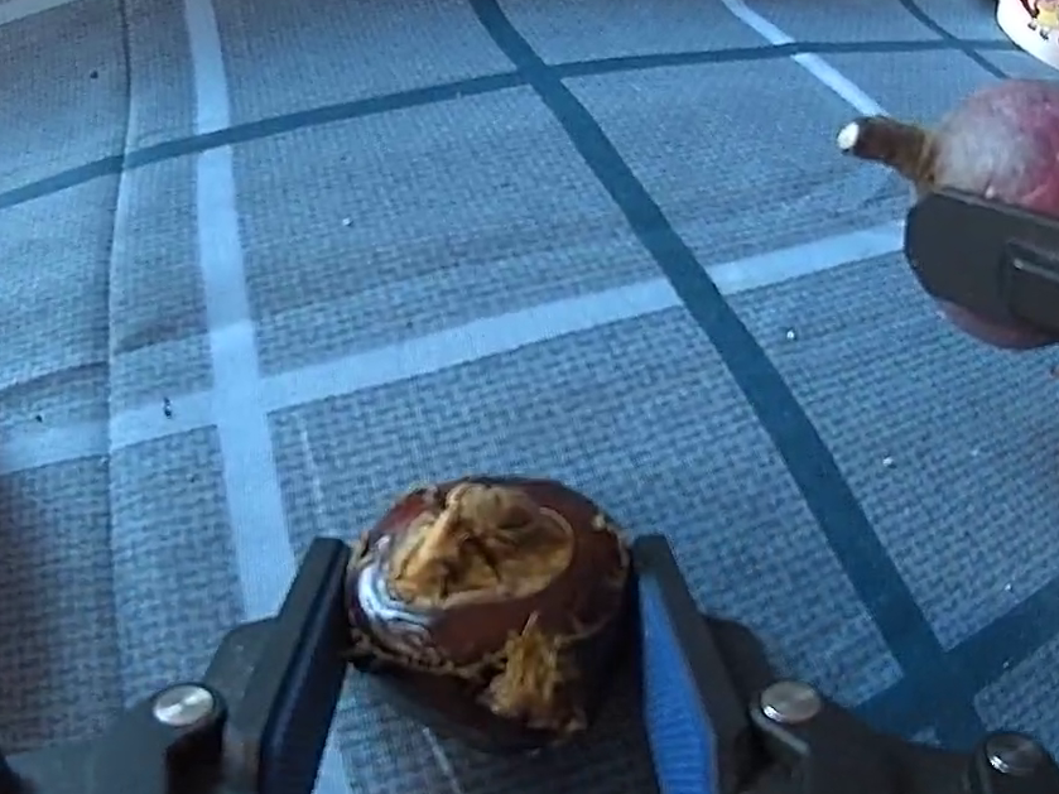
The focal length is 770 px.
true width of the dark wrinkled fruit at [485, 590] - 3.9 centimetres
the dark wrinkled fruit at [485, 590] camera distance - 9.9 centimetres
